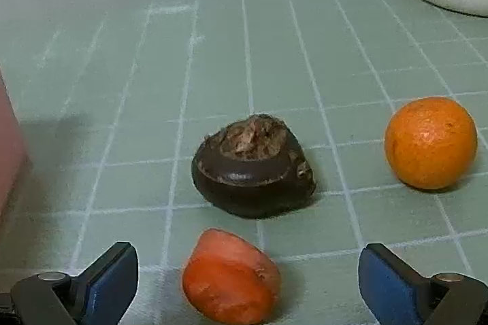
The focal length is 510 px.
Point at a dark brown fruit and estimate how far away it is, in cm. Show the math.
Pixel: (250, 168)
Edge pixels: (199, 191), (302, 150)
Size in pixels = sqrt((302 - 199)^2 + (191 - 150)^2) = 111 px
Physical size: about 4.3 cm
Distance from the camera = focal length * physical size / size in pixels = 510 * 4.3 / 111 = 19.8 cm
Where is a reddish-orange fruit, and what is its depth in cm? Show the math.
Pixel: (228, 279)
Edge pixels: (189, 259), (276, 303)
Size in pixels = sqrt((276 - 189)^2 + (303 - 259)^2) = 97 px
Physical size: about 2.9 cm
Distance from the camera = focal length * physical size / size in pixels = 510 * 2.9 / 97 = 15.2 cm
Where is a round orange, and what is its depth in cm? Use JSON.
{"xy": [428, 134], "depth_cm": 18.3}
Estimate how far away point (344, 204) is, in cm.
20.0
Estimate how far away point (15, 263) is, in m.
0.186
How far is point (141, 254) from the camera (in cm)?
18.7
